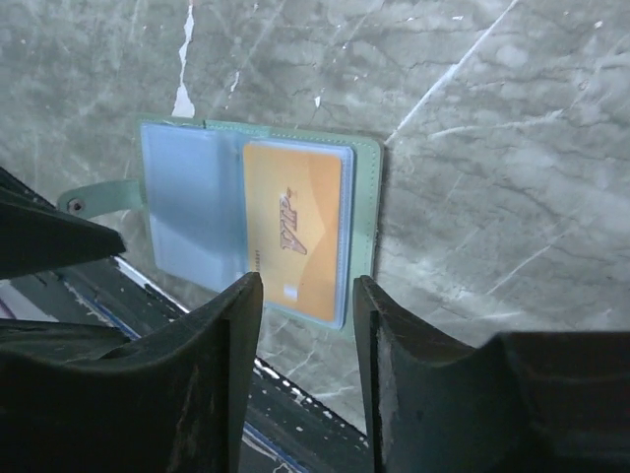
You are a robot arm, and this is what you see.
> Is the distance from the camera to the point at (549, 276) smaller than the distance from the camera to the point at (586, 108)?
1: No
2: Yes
1
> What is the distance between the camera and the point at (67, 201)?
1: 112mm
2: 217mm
2
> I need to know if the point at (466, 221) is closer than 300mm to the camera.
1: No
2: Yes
2
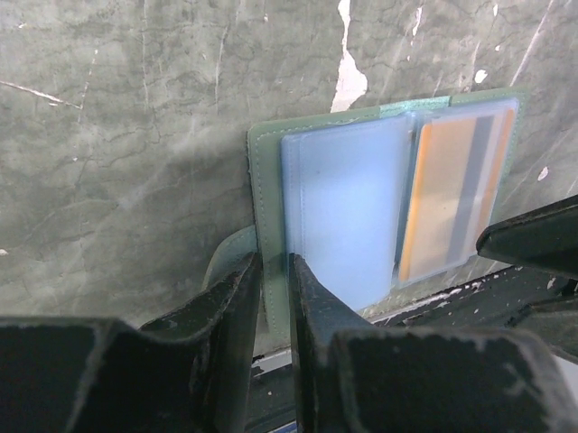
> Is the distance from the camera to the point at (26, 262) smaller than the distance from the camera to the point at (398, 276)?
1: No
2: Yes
2
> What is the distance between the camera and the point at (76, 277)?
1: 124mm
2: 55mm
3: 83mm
1
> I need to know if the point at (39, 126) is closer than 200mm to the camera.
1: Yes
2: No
1
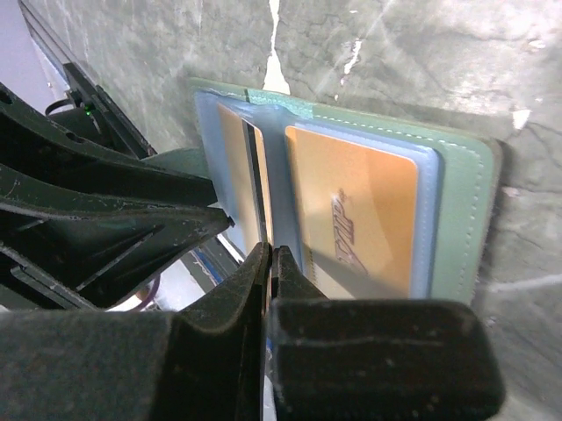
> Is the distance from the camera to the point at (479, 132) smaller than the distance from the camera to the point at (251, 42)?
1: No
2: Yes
2
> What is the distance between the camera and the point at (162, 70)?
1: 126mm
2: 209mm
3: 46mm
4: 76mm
2
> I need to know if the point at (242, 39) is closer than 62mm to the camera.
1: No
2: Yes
1
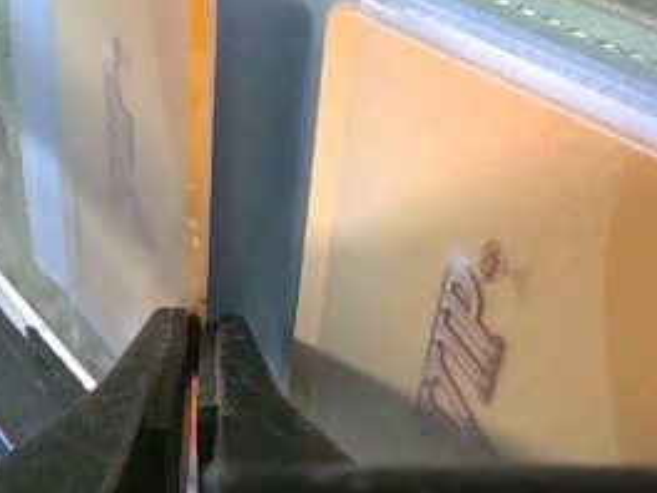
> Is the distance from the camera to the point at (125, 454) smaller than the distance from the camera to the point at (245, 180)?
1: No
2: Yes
2
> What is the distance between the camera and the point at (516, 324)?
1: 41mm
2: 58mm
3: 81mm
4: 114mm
4
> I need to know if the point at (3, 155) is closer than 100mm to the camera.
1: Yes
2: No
2
